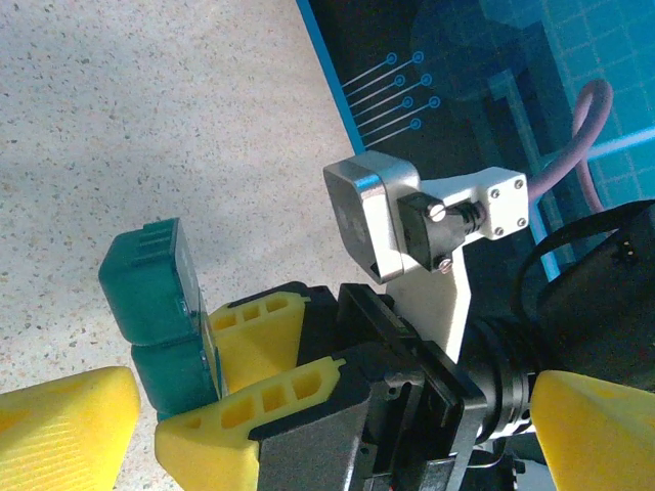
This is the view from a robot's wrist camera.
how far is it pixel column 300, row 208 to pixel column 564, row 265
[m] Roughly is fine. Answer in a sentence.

I'd say 0.41 m.

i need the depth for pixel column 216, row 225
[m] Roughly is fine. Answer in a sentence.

The depth is 0.36 m.

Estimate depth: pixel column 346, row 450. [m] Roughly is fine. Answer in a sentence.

I'd say 0.12 m.

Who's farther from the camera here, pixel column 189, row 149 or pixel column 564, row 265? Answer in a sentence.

My answer is pixel column 564, row 265.

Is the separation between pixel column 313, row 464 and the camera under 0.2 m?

Yes.

